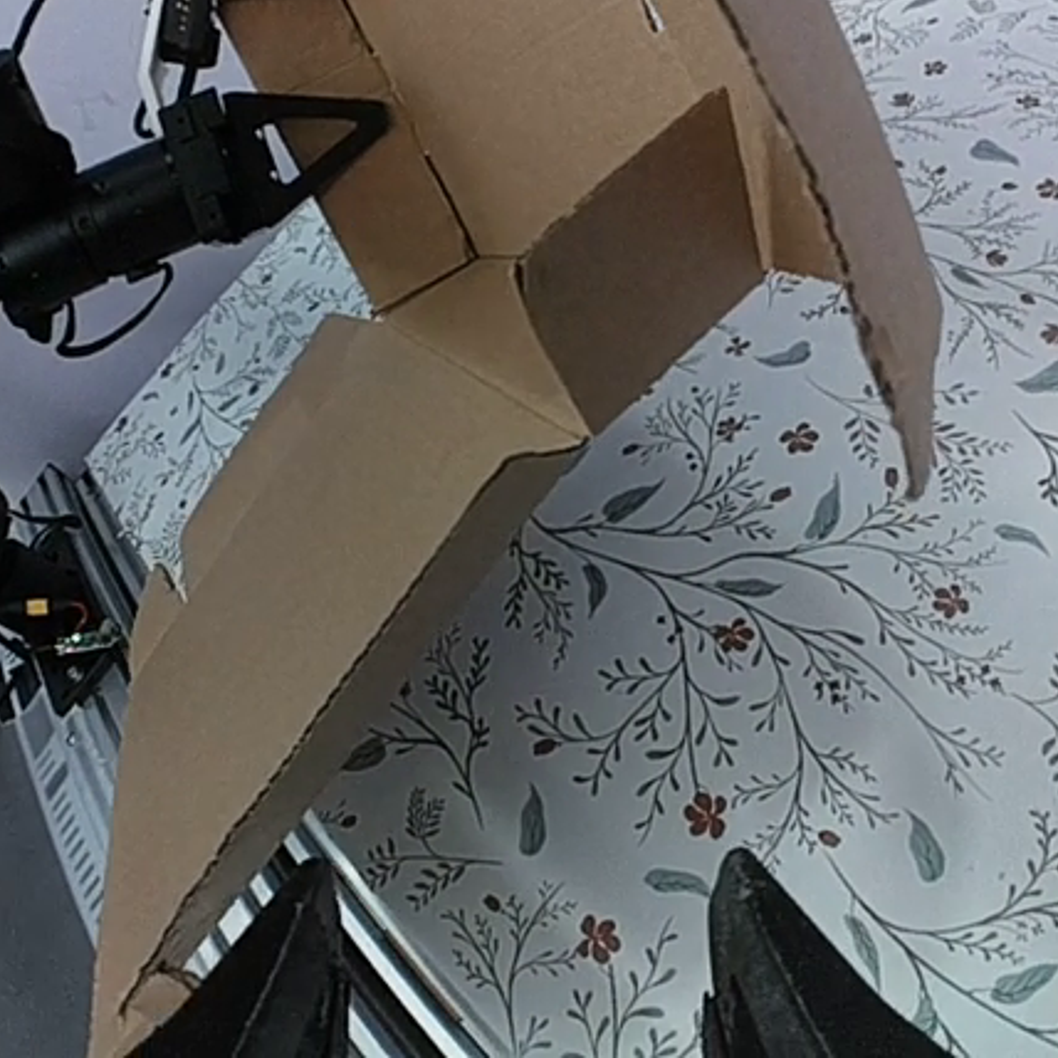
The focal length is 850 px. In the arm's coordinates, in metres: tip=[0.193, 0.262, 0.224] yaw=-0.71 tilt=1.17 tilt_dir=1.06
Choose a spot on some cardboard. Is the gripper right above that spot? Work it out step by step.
Cardboard: pixel (604, 55)
Where the gripper would land: (785, 972)
Error right in the image ≈ 0.030 m, ignoring height (the point only appears left of the landing spot because of the viewpoint)
Error up in the image ≈ 0.189 m
Image right, in the arm's axes = (cos(yaw), sin(yaw)) = (cos(-0.71), sin(-0.71)) = (0.758, -0.652)
Image up, in the arm's axes = (-sin(yaw), cos(yaw)) = (0.652, 0.758)
Move = error right × image right + error up × image up = 0.030 × (0.758, -0.652) + 0.189 × (0.652, 0.758) = (0.146, 0.124) m
Goal = tip + move = (0.193, 0.262) + (0.146, 0.124) = (0.339, 0.386) m
Length of the move = √(0.146² + 0.124²) = 0.192 m
Lined up (within 0.02 m)? 0.192 ≥ 0.02, so no
